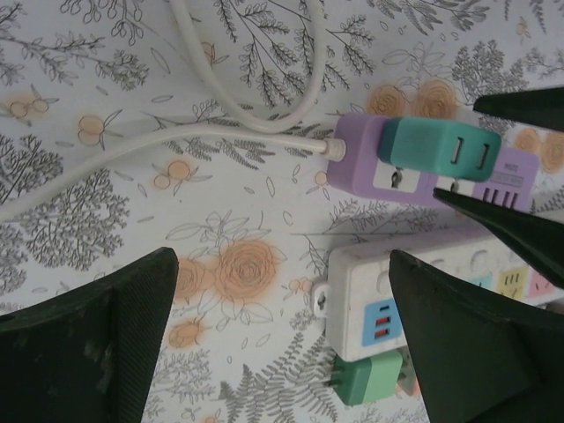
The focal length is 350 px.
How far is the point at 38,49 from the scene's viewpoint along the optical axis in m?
0.157

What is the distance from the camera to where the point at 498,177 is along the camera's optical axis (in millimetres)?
242

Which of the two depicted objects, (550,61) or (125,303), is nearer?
(125,303)

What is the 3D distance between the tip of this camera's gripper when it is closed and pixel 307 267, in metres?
0.097

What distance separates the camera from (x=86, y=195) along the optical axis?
0.180m

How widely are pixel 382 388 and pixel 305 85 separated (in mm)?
231

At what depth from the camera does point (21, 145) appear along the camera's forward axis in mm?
164

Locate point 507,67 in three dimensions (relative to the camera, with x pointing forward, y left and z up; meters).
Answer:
(0.257, -0.172, 0.109)

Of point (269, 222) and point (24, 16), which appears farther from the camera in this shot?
point (269, 222)

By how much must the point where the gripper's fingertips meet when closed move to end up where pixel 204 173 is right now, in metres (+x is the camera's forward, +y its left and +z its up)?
(0.050, 0.044, 0.041)

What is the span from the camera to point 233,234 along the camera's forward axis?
0.216 meters

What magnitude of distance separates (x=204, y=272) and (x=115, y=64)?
0.411 ft

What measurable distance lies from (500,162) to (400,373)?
18.6 centimetres

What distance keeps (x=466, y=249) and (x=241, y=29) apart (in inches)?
8.35

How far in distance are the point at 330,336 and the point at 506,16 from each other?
0.261 meters

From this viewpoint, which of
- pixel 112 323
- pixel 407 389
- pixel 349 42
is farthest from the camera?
pixel 407 389

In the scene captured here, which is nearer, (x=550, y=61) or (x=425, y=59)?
(x=425, y=59)

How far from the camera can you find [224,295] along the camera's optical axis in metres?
0.226

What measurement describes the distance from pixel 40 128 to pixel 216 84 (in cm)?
8.8

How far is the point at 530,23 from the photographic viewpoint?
0.831 feet

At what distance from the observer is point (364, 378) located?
255mm

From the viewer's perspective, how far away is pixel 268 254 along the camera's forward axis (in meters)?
0.229

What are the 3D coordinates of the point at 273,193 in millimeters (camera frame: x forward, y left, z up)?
(218, 3, 12)

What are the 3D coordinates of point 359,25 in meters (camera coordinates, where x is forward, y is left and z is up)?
(0.207, -0.049, 0.113)

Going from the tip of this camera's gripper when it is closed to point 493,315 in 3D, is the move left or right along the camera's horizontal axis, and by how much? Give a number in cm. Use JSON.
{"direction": "right", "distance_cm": 4.8}

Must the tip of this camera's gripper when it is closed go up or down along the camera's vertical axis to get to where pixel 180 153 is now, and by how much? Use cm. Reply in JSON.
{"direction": "up", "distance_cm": 5.1}

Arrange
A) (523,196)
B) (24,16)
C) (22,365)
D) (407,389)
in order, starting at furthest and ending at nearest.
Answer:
(407,389), (523,196), (24,16), (22,365)
